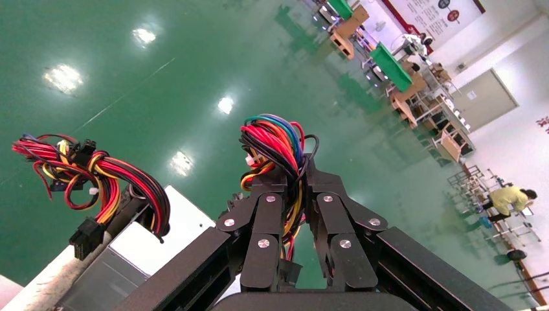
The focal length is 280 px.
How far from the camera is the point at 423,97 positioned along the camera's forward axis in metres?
5.091

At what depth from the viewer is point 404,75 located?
4.565 m

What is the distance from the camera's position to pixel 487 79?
17.386 ft

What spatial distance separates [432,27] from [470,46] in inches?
32.54

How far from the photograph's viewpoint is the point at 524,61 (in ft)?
16.868

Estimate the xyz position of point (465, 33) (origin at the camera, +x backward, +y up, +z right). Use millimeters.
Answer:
(-5294, 2375, 3588)

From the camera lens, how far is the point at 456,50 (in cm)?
545.3

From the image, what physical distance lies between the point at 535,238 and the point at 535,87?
2824 millimetres

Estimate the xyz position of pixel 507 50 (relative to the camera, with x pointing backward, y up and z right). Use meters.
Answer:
(-5.189, 2.003, 4.285)

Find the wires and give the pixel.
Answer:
(275,139)

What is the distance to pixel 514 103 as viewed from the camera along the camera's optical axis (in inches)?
204.74

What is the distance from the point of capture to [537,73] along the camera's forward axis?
5.079m

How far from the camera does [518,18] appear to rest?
494.9cm
